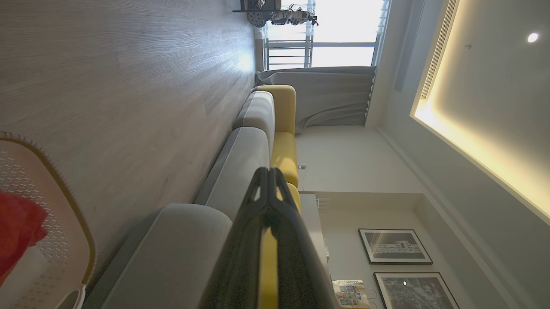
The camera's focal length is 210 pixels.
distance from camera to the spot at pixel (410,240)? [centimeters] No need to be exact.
From where the picture was taken, the spot at pixel (410,240) is about 221 centimeters away.

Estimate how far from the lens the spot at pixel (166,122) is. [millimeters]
In this image, the depth of the spot at pixel (166,122) is roughly 879 millimeters.

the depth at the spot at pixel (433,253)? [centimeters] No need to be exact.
Measured from the camera, the spot at pixel (433,253) is 209 centimeters away.

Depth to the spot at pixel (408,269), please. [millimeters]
The spot at pixel (408,269) sits 1954 millimeters from the camera.

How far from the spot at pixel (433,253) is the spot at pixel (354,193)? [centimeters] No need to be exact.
The segment joining the spot at pixel (354,193) and the spot at pixel (433,253) has a length of 96 centimeters.

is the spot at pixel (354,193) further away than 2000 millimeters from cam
Yes.

